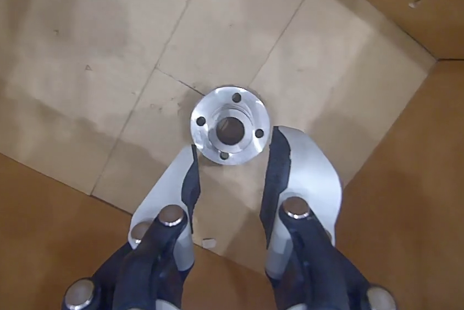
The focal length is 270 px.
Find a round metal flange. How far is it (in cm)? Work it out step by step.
Location: (231, 125)
Endpoints: (209, 92), (250, 158)
Span in the image = sqrt((250 - 209)^2 + (158 - 92)^2) = 78 px
True span: about 5.4 cm
Distance from the camera = focal length * true span / span in the image = 270 * 5.4 / 78 = 18.7 cm
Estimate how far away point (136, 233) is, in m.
0.085
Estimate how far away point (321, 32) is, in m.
0.177
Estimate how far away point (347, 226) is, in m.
0.192
